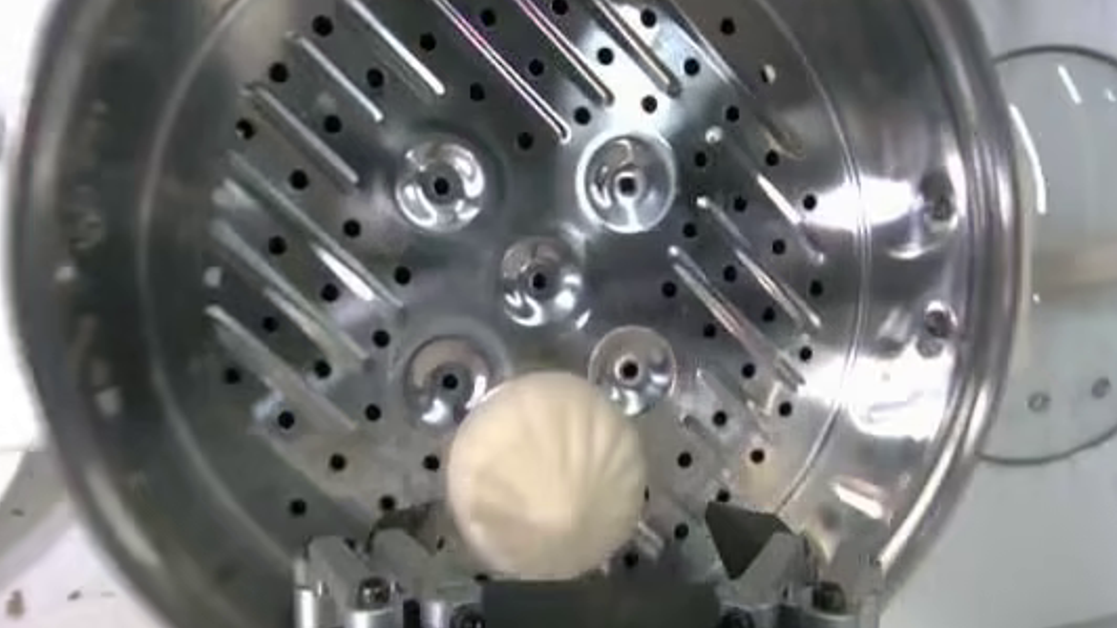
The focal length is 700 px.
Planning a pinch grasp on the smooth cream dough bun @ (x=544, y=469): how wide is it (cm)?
7.2
